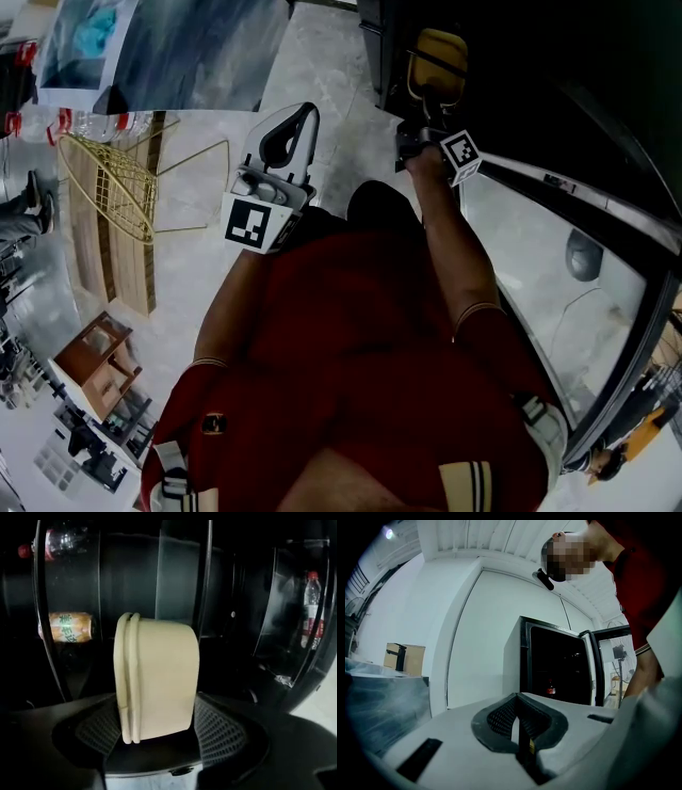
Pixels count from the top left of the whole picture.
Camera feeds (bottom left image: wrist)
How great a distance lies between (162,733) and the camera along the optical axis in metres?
0.100

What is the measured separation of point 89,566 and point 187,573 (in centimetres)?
25.4

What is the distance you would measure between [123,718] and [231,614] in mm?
468

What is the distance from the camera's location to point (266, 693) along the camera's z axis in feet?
0.762

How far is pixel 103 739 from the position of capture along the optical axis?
7.3cm

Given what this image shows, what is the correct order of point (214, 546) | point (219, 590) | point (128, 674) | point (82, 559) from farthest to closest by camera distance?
1. point (219, 590)
2. point (214, 546)
3. point (82, 559)
4. point (128, 674)

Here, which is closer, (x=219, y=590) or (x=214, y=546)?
(x=214, y=546)

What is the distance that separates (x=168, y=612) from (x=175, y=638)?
0.858 ft

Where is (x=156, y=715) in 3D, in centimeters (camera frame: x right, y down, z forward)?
(-0.8, 4.5, 9.3)

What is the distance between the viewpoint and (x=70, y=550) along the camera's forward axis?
14.8cm

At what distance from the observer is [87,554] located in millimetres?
203

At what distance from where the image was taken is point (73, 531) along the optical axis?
0.396ft

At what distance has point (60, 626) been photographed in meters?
0.204

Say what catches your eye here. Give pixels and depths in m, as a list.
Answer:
- mini fridge [138,578]: 0.268 m

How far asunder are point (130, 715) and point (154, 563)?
317mm

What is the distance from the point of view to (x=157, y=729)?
3.83 inches

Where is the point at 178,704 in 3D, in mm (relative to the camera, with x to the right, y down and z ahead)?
(8, 38, 96)

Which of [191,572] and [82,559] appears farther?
[191,572]
